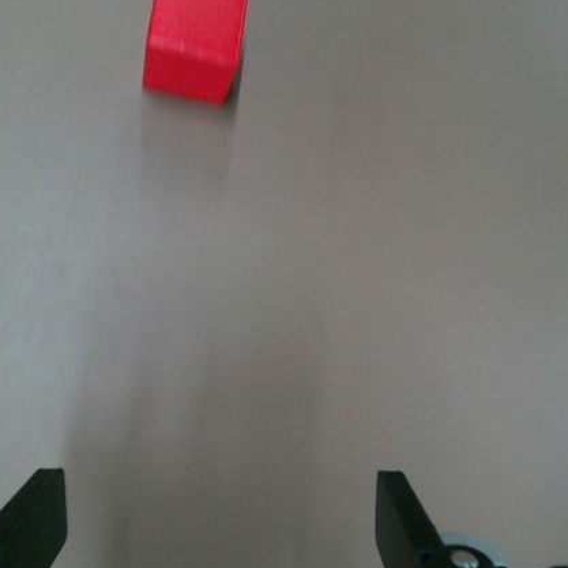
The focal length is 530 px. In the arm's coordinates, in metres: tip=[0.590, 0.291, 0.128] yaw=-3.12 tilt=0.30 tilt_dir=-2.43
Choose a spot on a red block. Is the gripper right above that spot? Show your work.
Red block: pixel (198, 15)
Where the gripper would land: (181, 420)
Error right in the image ≈ 0.004 m
Error up in the image ≈ 0.210 m
Image right, in the arm's axes = (cos(yaw), sin(yaw)) = (cos(-3.12), sin(-3.12)) = (-1.000, -0.022)
Image up, in the arm's axes = (-sin(yaw), cos(yaw)) = (0.022, -1.000)
Move = error right × image right + error up × image up = 0.004 × (-1.000, -0.022) + 0.210 × (0.022, -1.000) = (0.001, -0.210) m
New position = tip + move = (0.590, 0.291) + (0.001, -0.210) = (0.591, 0.081) m
Distance to move = √(0.001² + (-0.210)²) = 0.210 m
Lined up (within 0.02 m)? 0.210 ≥ 0.02, so no
